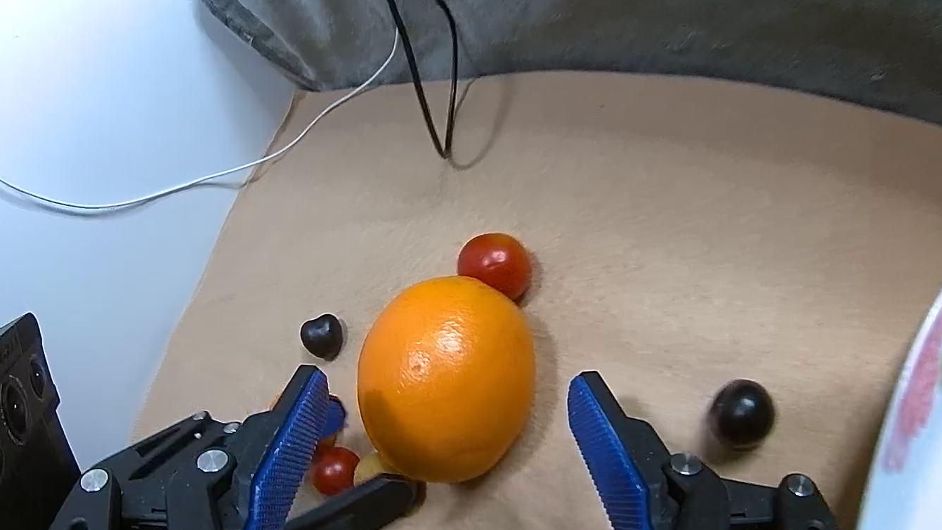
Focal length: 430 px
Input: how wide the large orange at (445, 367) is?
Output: 5.9 centimetres
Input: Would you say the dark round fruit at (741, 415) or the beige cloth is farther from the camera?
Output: the beige cloth
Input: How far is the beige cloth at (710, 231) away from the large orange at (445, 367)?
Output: 11.5 centimetres
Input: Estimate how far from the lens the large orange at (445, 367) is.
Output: 12.7 centimetres
